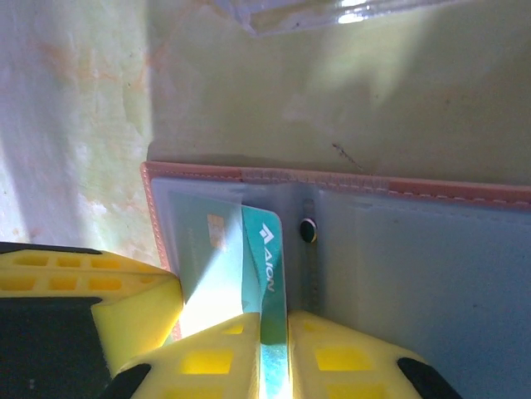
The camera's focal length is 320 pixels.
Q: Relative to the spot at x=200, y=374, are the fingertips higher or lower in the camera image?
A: higher
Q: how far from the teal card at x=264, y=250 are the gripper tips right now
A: 0.9 in
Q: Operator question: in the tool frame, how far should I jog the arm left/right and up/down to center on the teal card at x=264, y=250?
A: 0.1 in to the left, 0.9 in up
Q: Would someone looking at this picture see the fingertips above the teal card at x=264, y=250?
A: no
